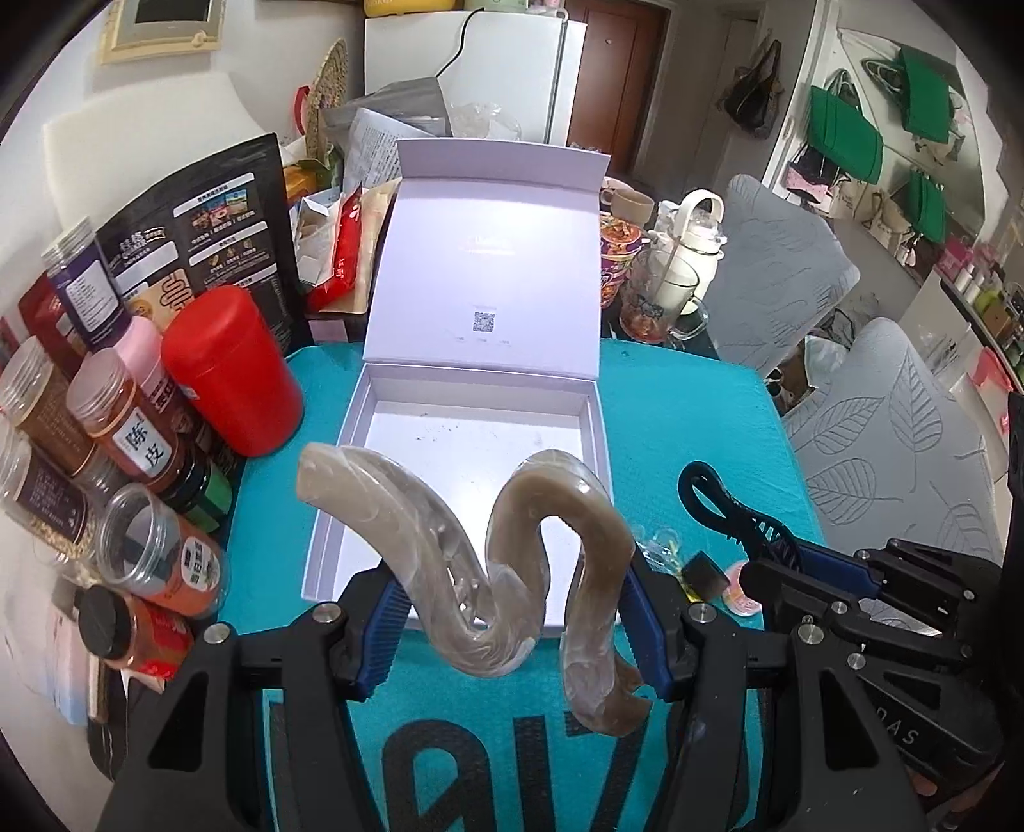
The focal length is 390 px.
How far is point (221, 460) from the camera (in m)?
0.333
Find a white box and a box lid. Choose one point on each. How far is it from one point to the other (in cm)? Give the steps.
White box: pixel (478, 374), depth ~ 35.9 cm
Box lid: pixel (488, 276), depth ~ 36.0 cm
Offset in the image plane ~ 9.8 cm
Depth offset = 36.0 - 35.9 = 0.1 cm
Total distance = sqrt(offset in the image plane**2 + depth offset**2) = sqrt(9.8**2 + 0.1**2) = 9.8 cm
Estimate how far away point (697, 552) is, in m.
0.331
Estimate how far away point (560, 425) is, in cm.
39.6
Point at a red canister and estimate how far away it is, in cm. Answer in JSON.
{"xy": [218, 351], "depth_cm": 24.4}
